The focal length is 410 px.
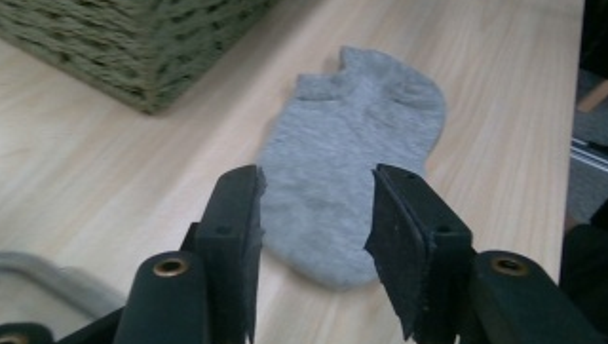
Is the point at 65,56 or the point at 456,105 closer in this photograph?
the point at 65,56

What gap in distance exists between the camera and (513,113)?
0.25 metres

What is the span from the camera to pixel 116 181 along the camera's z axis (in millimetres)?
177

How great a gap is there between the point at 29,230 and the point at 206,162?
78 millimetres

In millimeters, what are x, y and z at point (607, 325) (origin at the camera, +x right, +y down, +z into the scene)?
(163, 83, 231)

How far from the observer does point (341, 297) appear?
167 millimetres

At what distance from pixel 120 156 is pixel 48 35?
72 millimetres

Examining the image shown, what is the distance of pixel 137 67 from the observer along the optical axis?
178mm

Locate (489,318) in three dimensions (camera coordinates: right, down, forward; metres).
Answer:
(0.028, 0.022, 0.063)

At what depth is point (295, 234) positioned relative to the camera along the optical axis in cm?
17.0

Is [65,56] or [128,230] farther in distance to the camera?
[65,56]

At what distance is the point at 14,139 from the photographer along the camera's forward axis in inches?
7.07

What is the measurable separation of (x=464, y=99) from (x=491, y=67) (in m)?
0.04

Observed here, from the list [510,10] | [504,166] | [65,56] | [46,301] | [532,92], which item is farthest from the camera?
[510,10]

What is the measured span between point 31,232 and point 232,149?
3.64 inches

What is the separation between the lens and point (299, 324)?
0.16 metres

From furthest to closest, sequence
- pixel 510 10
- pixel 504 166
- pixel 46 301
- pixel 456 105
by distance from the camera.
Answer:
pixel 510 10, pixel 456 105, pixel 504 166, pixel 46 301

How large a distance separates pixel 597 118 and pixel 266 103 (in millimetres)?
1430

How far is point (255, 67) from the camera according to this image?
23.6 centimetres

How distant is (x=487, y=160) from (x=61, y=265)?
0.21 metres

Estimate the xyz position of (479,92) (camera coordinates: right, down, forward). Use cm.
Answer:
(10.8, -4.9, 26.0)

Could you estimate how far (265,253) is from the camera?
17.1 centimetres
